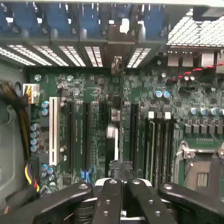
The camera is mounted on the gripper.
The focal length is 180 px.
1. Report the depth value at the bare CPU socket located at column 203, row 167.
24.3cm
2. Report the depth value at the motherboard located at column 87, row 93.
23.8cm
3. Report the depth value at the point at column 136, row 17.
12.4cm
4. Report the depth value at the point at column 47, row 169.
23.9cm
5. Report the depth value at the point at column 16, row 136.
21.9cm
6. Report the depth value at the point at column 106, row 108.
23.6cm
